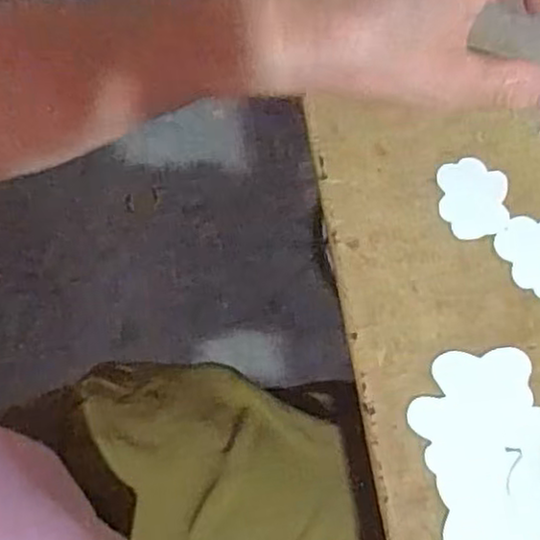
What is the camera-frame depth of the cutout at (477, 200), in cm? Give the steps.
Edges: (472, 158), (472, 242)
Physical size across the view: about 4.1 cm
Apparent size = 242 - 158 = 84 px
Focal length: about 700 px
Depth = focal length * physical size / apparent size = 700 * 4.1 / 84 = 34.2 cm
